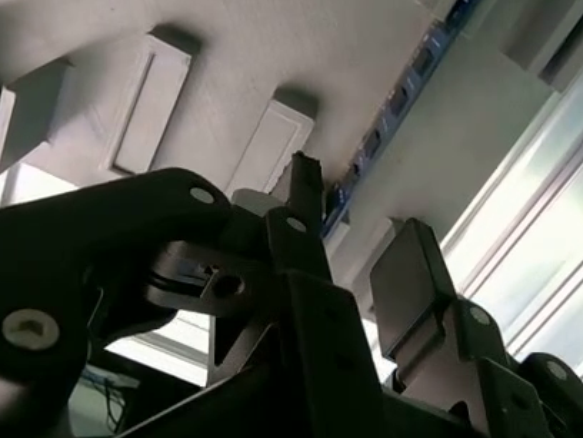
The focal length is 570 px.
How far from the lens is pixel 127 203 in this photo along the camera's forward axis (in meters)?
0.10

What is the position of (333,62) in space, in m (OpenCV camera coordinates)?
(0.015, -0.055, 0.205)

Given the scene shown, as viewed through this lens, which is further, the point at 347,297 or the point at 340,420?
the point at 347,297

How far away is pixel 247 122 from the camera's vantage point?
0.22 meters

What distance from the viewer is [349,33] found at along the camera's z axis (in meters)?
0.20

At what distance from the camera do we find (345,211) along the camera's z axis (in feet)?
0.71

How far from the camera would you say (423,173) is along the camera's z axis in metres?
0.22

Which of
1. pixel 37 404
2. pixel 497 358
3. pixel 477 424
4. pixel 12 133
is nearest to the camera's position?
pixel 37 404

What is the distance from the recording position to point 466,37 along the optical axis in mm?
198

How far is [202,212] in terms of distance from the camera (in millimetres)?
109

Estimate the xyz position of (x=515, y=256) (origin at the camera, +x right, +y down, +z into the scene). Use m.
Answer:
(0.098, 0.017, 0.244)

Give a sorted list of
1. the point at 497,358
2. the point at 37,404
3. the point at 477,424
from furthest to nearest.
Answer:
the point at 497,358
the point at 477,424
the point at 37,404

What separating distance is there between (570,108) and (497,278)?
3.12 inches

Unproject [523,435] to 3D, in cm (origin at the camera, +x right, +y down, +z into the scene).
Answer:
(3.6, 3.4, 8.5)

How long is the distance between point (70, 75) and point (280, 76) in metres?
0.08

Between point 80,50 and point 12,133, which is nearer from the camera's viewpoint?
point 12,133

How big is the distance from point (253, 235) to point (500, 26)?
0.13 metres

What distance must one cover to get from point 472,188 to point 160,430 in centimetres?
18.4

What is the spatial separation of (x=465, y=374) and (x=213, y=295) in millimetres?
49

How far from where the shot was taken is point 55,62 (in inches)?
8.18

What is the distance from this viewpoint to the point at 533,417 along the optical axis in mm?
91

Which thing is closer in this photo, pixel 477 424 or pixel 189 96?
pixel 477 424

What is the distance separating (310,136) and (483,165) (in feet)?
0.22
